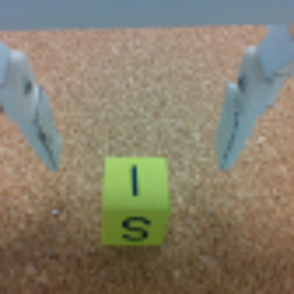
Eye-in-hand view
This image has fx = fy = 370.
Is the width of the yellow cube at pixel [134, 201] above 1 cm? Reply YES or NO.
YES.

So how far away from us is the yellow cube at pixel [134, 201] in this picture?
Roughly 18.0 cm.

